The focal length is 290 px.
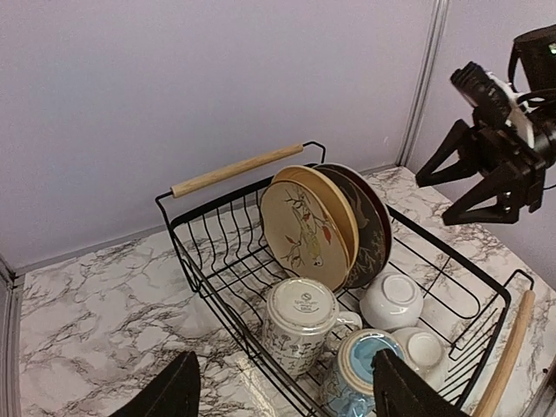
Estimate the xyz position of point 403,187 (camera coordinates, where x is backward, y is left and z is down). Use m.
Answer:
(-0.813, -0.354, -0.081)

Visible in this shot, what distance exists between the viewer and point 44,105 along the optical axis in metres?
0.357

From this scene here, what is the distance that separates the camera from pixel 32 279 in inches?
17.93

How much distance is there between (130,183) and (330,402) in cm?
51.8

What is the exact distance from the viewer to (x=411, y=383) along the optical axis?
6.6cm

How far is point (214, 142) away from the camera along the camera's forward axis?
58.2 cm

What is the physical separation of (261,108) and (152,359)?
0.513 metres

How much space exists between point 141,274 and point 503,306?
0.749 m

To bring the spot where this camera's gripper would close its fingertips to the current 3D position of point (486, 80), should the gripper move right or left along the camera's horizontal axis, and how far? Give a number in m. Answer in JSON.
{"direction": "right", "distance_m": 0.147}

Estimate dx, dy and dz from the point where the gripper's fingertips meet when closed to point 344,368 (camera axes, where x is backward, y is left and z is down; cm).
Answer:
(-17.9, -6.2, 10.7)

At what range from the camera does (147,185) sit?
55.7cm

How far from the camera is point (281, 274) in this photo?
1.780ft

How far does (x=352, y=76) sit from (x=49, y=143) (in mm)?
668

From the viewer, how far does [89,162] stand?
46.3 cm

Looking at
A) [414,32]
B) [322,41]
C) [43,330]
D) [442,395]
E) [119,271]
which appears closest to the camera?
[442,395]

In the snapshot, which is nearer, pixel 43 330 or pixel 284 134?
pixel 43 330

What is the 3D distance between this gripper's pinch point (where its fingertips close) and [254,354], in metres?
0.353

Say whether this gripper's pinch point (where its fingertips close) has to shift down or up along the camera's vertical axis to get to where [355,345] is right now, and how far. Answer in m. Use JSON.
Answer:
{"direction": "down", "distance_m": 0.089}

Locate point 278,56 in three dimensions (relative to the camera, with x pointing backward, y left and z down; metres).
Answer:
(-0.531, 0.010, -0.318)

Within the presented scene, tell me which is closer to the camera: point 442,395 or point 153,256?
point 442,395

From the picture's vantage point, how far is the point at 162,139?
0.517 metres

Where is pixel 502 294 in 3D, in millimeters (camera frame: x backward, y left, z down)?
(-336, -321, 117)

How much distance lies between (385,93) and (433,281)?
515 mm

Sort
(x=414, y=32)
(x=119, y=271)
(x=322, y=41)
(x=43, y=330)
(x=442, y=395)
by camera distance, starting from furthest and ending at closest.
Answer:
(x=414, y=32), (x=322, y=41), (x=119, y=271), (x=43, y=330), (x=442, y=395)

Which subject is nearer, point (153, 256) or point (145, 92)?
point (145, 92)

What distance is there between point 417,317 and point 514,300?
31.7cm

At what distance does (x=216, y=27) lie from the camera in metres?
0.438
